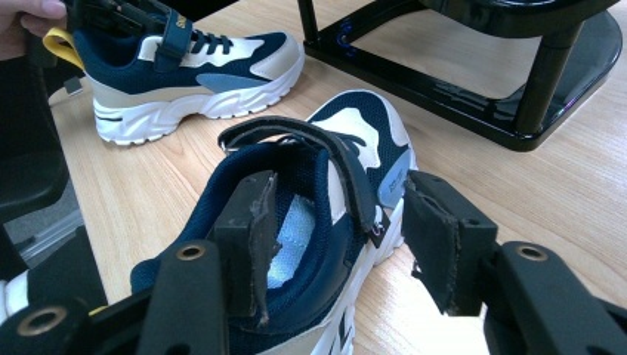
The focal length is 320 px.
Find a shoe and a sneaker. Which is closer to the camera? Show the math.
Shoe: pixel (340, 159), depth ≈ 13.5 cm
Sneaker: pixel (176, 73), depth ≈ 28.9 cm
Compare the depths: 13.5 < 28.9
Closer to the camera: shoe
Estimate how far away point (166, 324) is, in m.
0.050
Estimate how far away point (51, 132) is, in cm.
41.2
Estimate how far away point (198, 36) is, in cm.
30.5
